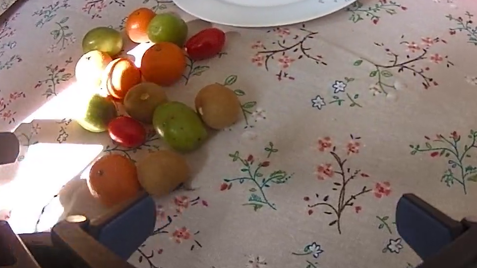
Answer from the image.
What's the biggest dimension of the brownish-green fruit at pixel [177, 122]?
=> 3.6 cm.
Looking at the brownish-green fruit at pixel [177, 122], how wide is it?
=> 2.6 cm.
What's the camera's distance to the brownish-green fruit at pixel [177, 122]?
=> 22.1 cm.
